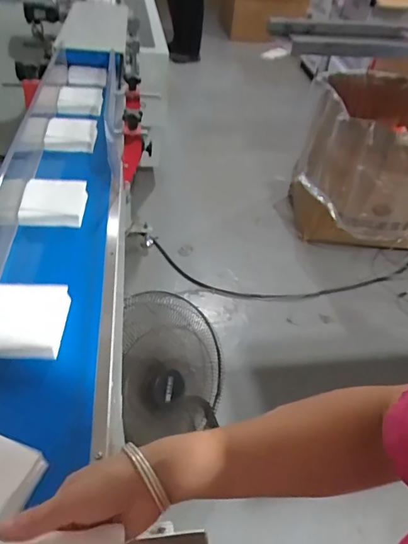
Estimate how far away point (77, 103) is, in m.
1.072
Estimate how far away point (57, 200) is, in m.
0.760
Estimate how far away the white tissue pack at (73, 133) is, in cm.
96.5
